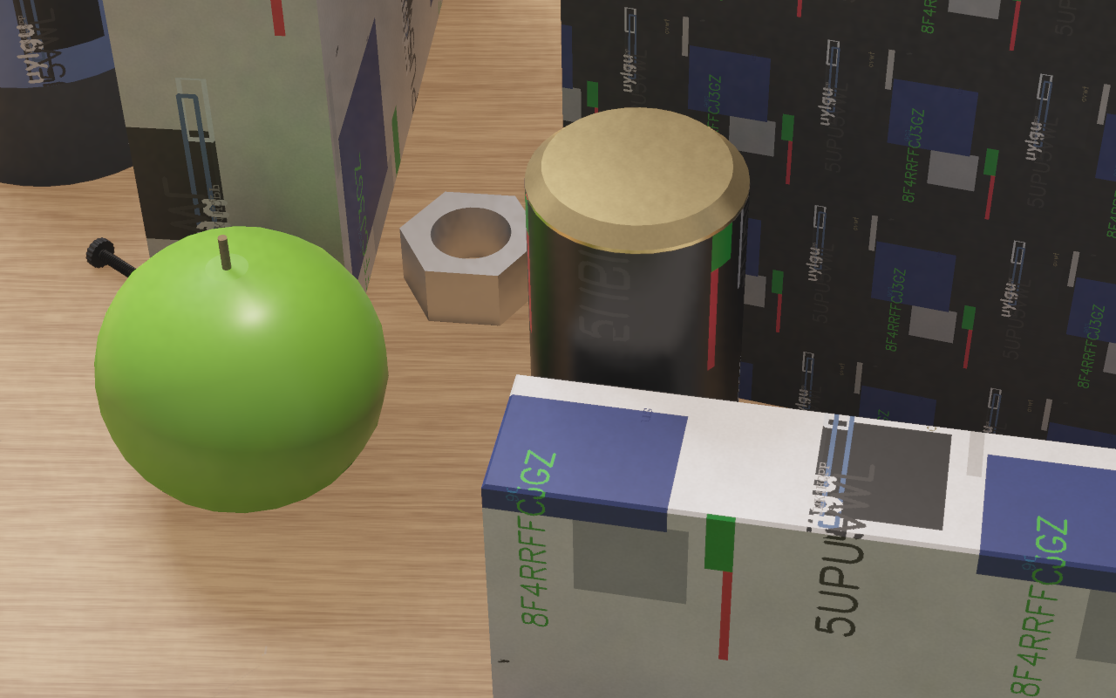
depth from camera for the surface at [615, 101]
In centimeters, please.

60 cm

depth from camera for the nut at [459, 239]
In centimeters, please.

70 cm

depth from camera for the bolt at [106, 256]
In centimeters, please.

70 cm

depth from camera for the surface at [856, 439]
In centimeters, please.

51 cm

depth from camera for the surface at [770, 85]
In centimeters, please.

58 cm

